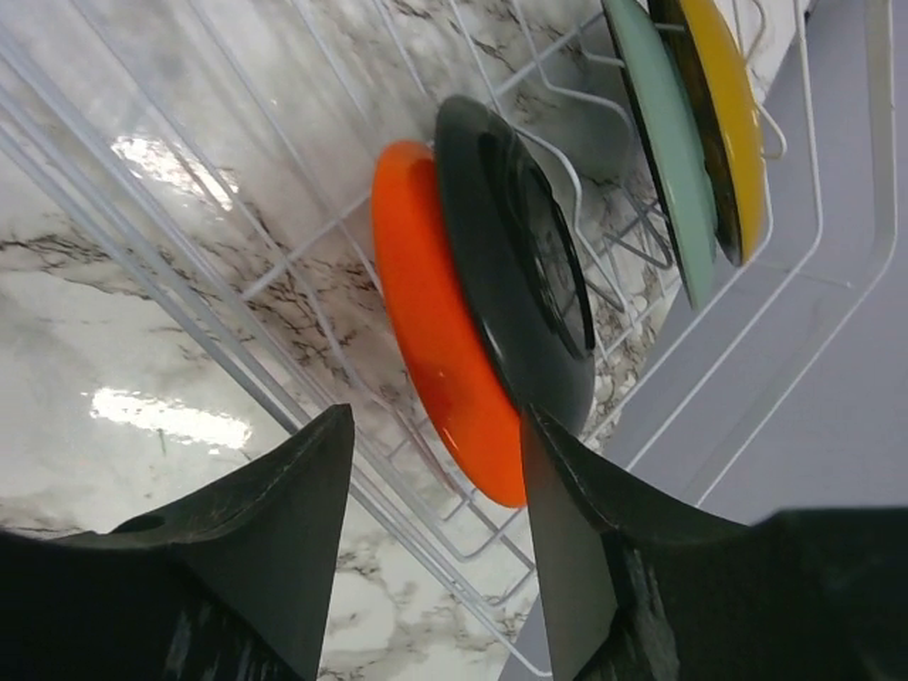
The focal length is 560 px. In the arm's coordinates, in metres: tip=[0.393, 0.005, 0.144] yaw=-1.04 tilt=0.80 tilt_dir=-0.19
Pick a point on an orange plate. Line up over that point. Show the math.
Orange plate: pixel (474, 417)
Going straight down, the gripper lands at: (283, 319)
Error right in the image ≈ 0.022 m
Error up in the image ≈ -0.010 m
Image right, in the arm's axes = (cos(yaw), sin(yaw)) = (cos(-1.04), sin(-1.04)) = (0.506, -0.862)
Image up, in the arm's axes = (-sin(yaw), cos(yaw)) = (0.862, 0.506)
Move = error right × image right + error up × image up = 0.022 × (0.506, -0.862) + (-0.010) × (0.862, 0.506) = (0.003, -0.024) m
Target = tip + move = (0.393, 0.005) + (0.003, -0.024) = (0.396, -0.019) m
Length of the move = √(0.003² + (-0.024)²) = 0.024 m
Lined up before the move (within 0.02 m)? 0.024 ≥ 0.02, so no
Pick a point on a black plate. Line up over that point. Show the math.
Black plate: pixel (508, 234)
Going straight down, the gripper lands at: (283, 319)
Error right in the image ≈ 0.050 m
Error up in the image ≈ 0.042 m
Image right, in the arm's axes = (cos(yaw), sin(yaw)) = (cos(-1.04), sin(-1.04)) = (0.506, -0.862)
Image up, in the arm's axes = (-sin(yaw), cos(yaw)) = (0.862, 0.506)
Move = error right × image right + error up × image up = 0.050 × (0.506, -0.862) + 0.042 × (0.862, 0.506) = (0.062, -0.022) m
Target = tip + move = (0.393, 0.005) + (0.062, -0.022) = (0.455, -0.017) m
Length of the move = √(0.062² + (-0.022)²) = 0.066 m
Lined up before the move (within 0.02 m)? 0.066 ≥ 0.02, so no
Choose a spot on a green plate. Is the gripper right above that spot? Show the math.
Green plate: pixel (663, 112)
Going straight down, the gripper lands at: (283, 319)
Error right in the image ≈ 0.111 m
Error up in the image ≈ 0.083 m
Image right, in the arm's axes = (cos(yaw), sin(yaw)) = (cos(-1.04), sin(-1.04)) = (0.506, -0.862)
Image up, in the arm's axes = (-sin(yaw), cos(yaw)) = (0.862, 0.506)
Move = error right × image right + error up × image up = 0.111 × (0.506, -0.862) + 0.083 × (0.862, 0.506) = (0.128, -0.054) m
Target = tip + move = (0.393, 0.005) + (0.128, -0.054) = (0.521, -0.049) m
Length of the move = √(0.128² + (-0.054)²) = 0.139 m
Lined up (within 0.02 m)? 0.139 ≥ 0.02, so no
